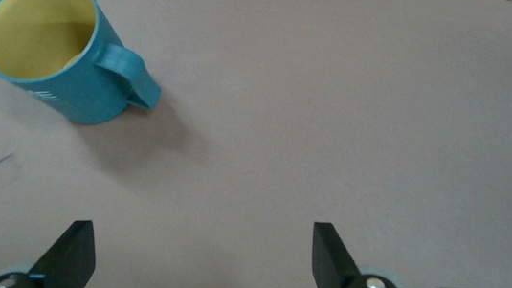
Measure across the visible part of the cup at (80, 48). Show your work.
Real size ≈ 6.9 cm
Opposite edges: (25, 89), (110, 26)
Apparent size = √((110 − 25)² + (89 − 26)²) = 106 px
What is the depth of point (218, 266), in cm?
26.9
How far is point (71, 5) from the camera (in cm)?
27.9
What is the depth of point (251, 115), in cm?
30.9
